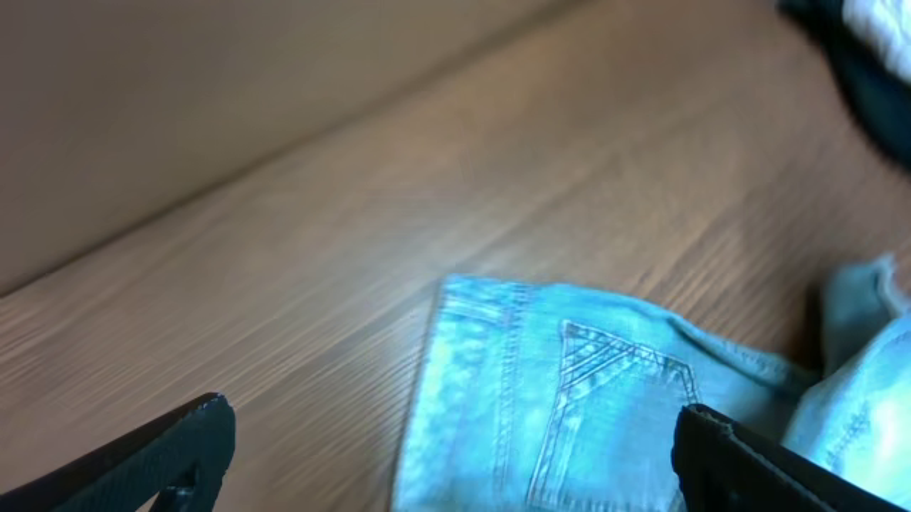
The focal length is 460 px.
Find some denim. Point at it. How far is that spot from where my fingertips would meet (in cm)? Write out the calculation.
Where the fingertips would meet: pixel (452, 420), depth ~ 9.5 cm
Denim: pixel (564, 370), depth ~ 35.6 cm
Forward = object depth - fingertip depth = 35.6 - 9.5 = 26.1 cm
Right of the fingertips ~ 8.4 cm
Down from the fingertips ~ 5.3 cm
Distance = sqrt(forward**2 + right**2 + down**2) = sqrt(26.1**2 + 8.4**2 + 5.3**2) = 27.9 cm
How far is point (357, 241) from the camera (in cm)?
37.6
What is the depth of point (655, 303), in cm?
38.4
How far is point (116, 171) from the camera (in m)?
0.29
